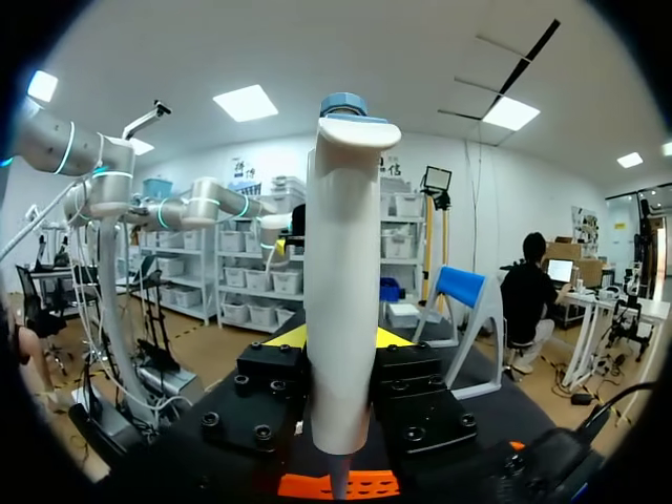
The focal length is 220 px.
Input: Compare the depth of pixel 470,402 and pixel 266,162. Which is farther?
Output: Pixel 266,162 is further away.
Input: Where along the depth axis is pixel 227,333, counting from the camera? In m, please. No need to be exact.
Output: 2.2 m or so.
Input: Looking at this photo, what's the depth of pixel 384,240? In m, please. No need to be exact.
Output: 2.1 m or so.
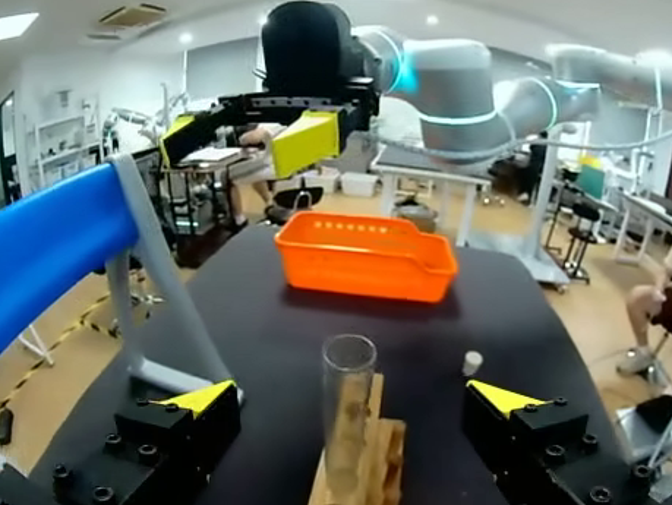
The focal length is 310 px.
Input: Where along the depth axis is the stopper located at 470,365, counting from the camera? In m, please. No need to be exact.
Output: 0.3 m or so.
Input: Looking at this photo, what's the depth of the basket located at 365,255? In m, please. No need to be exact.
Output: 0.5 m or so.
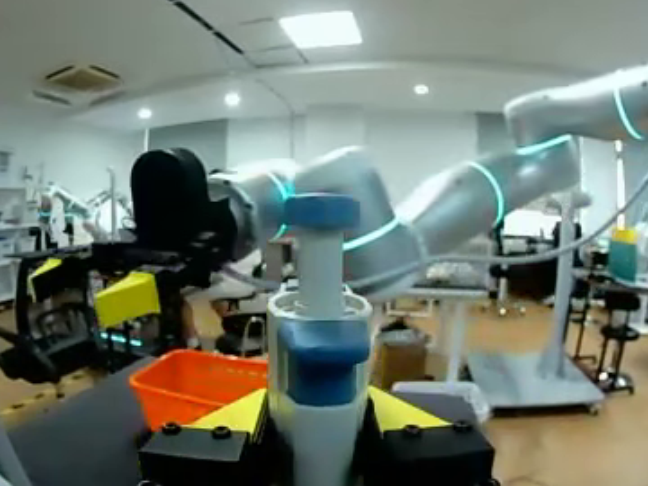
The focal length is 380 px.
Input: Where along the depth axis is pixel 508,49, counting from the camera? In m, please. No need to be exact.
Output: 2.9 m or so.
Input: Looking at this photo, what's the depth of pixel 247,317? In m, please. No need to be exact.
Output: 1.8 m or so.
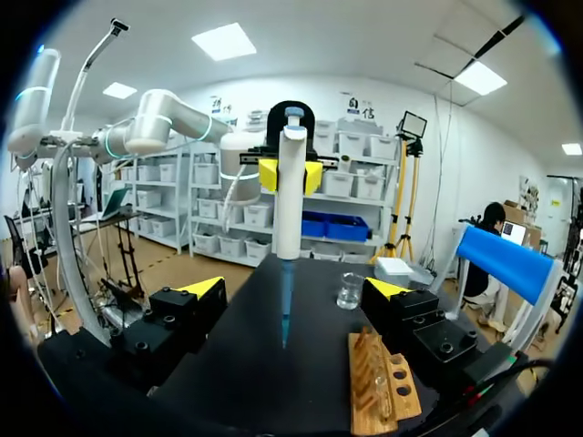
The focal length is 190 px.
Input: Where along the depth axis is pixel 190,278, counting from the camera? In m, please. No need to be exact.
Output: 1.8 m or so.
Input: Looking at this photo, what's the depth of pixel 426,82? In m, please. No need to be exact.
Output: 1.7 m or so.
